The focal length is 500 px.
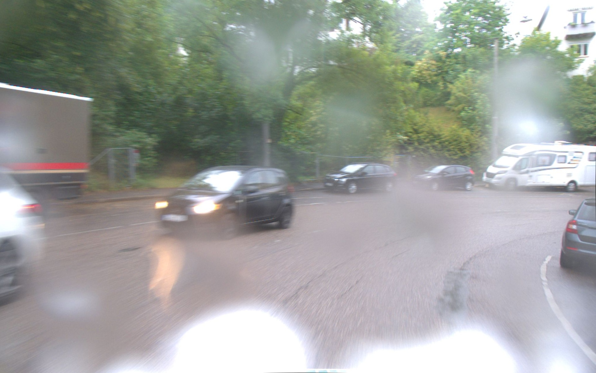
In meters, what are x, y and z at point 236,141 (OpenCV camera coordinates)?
(-3.54, -2.13, 26.65)

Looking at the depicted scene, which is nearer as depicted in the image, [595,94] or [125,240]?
[125,240]

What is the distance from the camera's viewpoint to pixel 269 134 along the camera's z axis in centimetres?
2612

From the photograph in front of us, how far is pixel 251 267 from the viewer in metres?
7.93

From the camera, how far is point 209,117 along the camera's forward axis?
27.0 m

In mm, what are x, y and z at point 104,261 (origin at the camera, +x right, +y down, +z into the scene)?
(-3166, 1189, 7993)

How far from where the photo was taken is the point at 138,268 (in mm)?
7492

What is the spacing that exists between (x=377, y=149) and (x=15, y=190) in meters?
27.1

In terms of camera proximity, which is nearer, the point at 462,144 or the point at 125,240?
the point at 125,240

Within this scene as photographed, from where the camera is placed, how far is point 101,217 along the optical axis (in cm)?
1319

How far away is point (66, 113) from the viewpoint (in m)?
12.7

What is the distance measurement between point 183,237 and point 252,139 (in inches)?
649

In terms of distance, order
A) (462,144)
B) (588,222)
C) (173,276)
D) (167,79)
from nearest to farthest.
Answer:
(173,276), (588,222), (167,79), (462,144)

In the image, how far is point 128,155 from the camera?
69.2 feet

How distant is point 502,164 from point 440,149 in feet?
14.3

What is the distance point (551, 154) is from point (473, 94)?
1026 cm

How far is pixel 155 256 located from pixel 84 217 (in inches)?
217

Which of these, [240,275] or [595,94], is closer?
[240,275]

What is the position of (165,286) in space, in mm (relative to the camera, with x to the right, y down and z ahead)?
(-1779, 1268, 6472)

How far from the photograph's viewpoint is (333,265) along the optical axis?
8.48m

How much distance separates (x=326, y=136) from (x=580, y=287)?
25113mm

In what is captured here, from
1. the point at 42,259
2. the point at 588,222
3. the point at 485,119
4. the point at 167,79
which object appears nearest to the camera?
the point at 42,259

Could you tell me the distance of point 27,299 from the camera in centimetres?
569
